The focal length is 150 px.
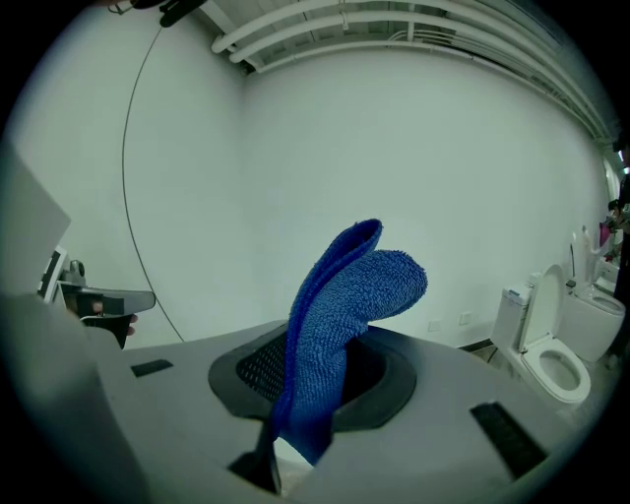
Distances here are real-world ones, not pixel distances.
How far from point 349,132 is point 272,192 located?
0.675 meters

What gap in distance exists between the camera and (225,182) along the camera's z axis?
91.0cm

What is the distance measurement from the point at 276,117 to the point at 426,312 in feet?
5.993

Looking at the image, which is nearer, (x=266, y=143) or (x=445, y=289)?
(x=445, y=289)

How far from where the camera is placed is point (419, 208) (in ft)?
2.559

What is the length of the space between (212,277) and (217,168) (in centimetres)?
71.4

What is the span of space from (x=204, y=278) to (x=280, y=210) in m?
0.648

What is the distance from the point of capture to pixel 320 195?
3.036ft

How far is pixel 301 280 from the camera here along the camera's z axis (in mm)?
1037

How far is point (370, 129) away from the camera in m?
0.780

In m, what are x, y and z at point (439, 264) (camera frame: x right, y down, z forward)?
(0.791, 0.093, 0.785)

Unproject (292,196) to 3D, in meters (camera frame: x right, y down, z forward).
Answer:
(-0.154, -0.364, 0.974)

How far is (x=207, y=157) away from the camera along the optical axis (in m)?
0.737

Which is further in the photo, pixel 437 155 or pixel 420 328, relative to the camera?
pixel 420 328

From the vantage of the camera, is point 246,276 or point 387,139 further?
point 246,276

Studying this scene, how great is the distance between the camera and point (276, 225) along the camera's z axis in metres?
1.031

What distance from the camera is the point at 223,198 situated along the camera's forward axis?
0.895 m

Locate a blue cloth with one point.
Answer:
(345,296)
